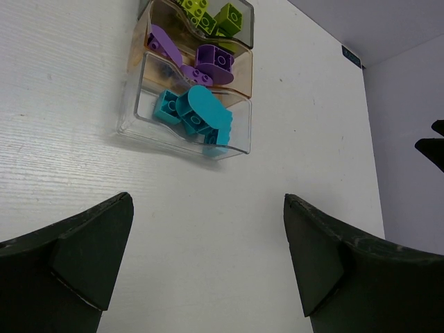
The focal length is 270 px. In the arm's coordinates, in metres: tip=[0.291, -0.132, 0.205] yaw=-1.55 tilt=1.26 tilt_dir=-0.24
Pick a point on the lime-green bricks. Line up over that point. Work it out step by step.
Lime-green bricks: at (220, 14)
Where the gripper would land: (100, 222)
Offset right in the image ~ 0.126 m
Offset up in the image ~ 0.325 m
Image right, in the arm's axes = (cos(yaw), sin(yaw)) = (cos(-1.55), sin(-1.55)) = (0.021, -1.000)
Image up, in the arm's axes = (-sin(yaw), cos(yaw)) = (1.000, 0.021)
Move = offset right * image right + offset up * image up = 0.126 * (0.021, -1.000) + 0.325 * (1.000, 0.021) = (0.328, -0.119) m
Target = tip + move = (0.291, -0.132) + (0.328, -0.119) = (0.619, -0.251) m
Distance to move = sqrt(0.328**2 + (-0.119)**2) = 0.349 m
Lined up to begin with (within 0.02 m)? 0.349 >= 0.02, so no
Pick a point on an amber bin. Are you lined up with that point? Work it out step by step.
Amber bin: at (139, 50)
Where the gripper would land: (100, 222)
Offset right in the image ~ 0.005 m
Offset up in the image ~ 0.195 m
Image right, in the arm's axes = (cos(yaw), sin(yaw)) = (cos(-1.55), sin(-1.55)) = (0.021, -1.000)
Image up, in the arm's axes = (-sin(yaw), cos(yaw)) = (1.000, 0.021)
Move = offset right * image right + offset up * image up = 0.005 * (0.021, -1.000) + 0.195 * (1.000, 0.021) = (0.195, -0.001) m
Target = tip + move = (0.291, -0.132) + (0.195, -0.001) = (0.486, -0.133) m
Distance to move = sqrt(0.195**2 + (-0.001)**2) = 0.195 m
Lined up (within 0.02 m)? 0.195 >= 0.02, so no
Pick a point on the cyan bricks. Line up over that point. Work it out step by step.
Cyan bricks: at (197, 109)
Where the gripper would land: (100, 222)
Offset right in the image ~ 0.079 m
Offset up in the image ~ 0.136 m
Image right, in the arm's axes = (cos(yaw), sin(yaw)) = (cos(-1.55), sin(-1.55)) = (0.021, -1.000)
Image up, in the arm's axes = (-sin(yaw), cos(yaw)) = (1.000, 0.021)
Move = offset right * image right + offset up * image up = 0.079 * (0.021, -1.000) + 0.136 * (1.000, 0.021) = (0.138, -0.076) m
Target = tip + move = (0.291, -0.132) + (0.138, -0.076) = (0.429, -0.208) m
Distance to move = sqrt(0.138**2 + (-0.076)**2) = 0.158 m
Lined up to begin with (within 0.02 m)? 0.158 >= 0.02, so no
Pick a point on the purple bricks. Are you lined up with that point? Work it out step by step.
Purple bricks: at (207, 58)
Where the gripper would land: (100, 222)
Offset right in the image ~ 0.104 m
Offset up in the image ~ 0.234 m
Image right, in the arm's axes = (cos(yaw), sin(yaw)) = (cos(-1.55), sin(-1.55)) = (0.021, -1.000)
Image up, in the arm's axes = (-sin(yaw), cos(yaw)) = (1.000, 0.021)
Move = offset right * image right + offset up * image up = 0.104 * (0.021, -1.000) + 0.234 * (1.000, 0.021) = (0.236, -0.099) m
Target = tip + move = (0.291, -0.132) + (0.236, -0.099) = (0.527, -0.231) m
Distance to move = sqrt(0.236**2 + (-0.099)**2) = 0.256 m
Lined up (within 0.02 m)? 0.256 >= 0.02, so no
